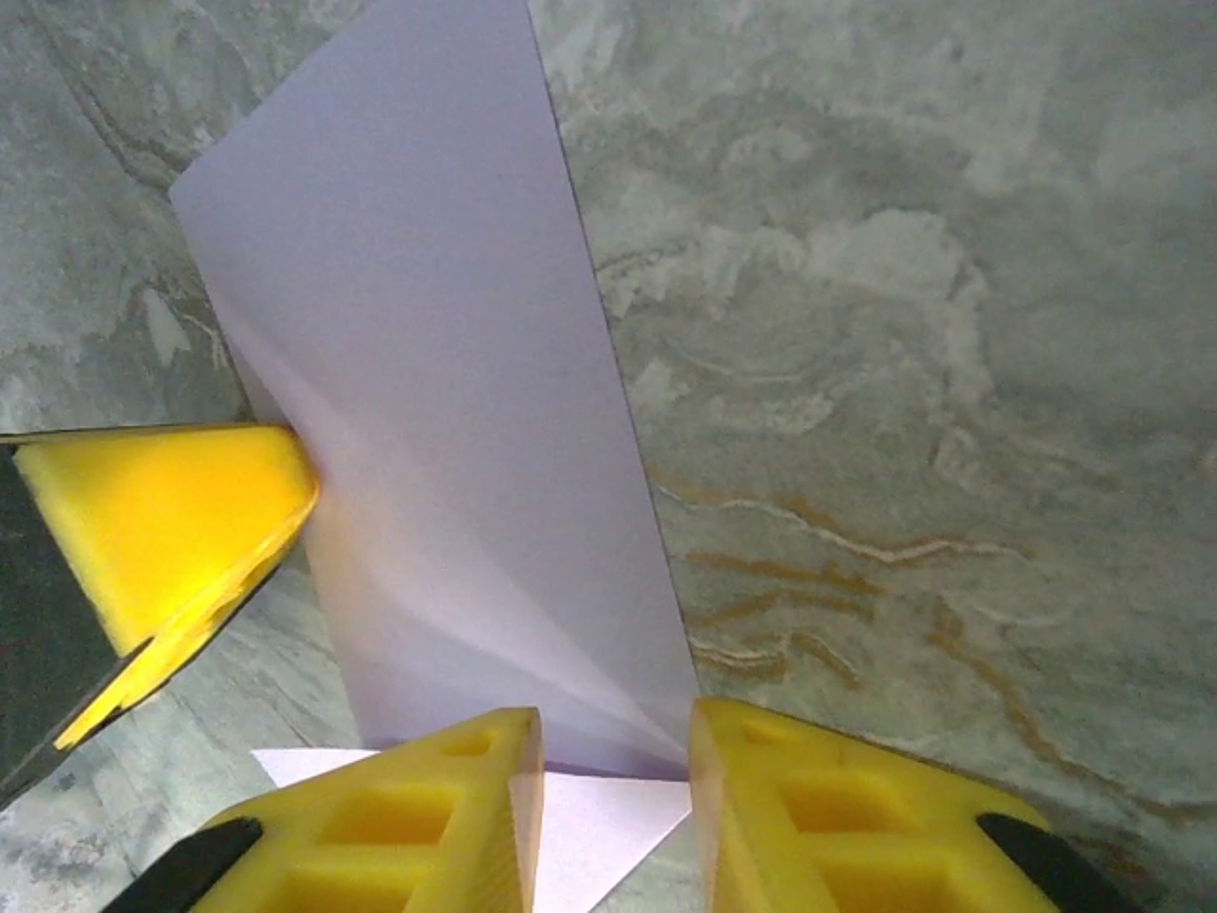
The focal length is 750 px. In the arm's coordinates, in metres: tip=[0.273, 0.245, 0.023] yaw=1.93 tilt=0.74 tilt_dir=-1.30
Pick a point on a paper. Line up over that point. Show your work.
Paper: at (383, 227)
Spot straight below the gripper: (657, 707)
Gap right in the image ≈ -0.047 m
Gap up in the image ≈ 0.059 m
Image right, in the arm's axes = (cos(yaw), sin(yaw)) = (cos(1.93), sin(1.93)) = (-0.352, 0.936)
Image up, in the arm's axes = (-sin(yaw), cos(yaw)) = (-0.936, -0.352)
Move = gap right · image right + gap up · image up = -0.047 · (-0.352, 0.936) + 0.059 · (-0.936, -0.352) = (-0.039, -0.065) m
New position = tip + move = (0.273, 0.245) + (-0.039, -0.065) = (0.234, 0.180) m
Length of the move = √((-0.039)² + (-0.065)²) = 0.076 m
Lined up before moving (within 0.02 m)? 0.076 ≥ 0.02, so no
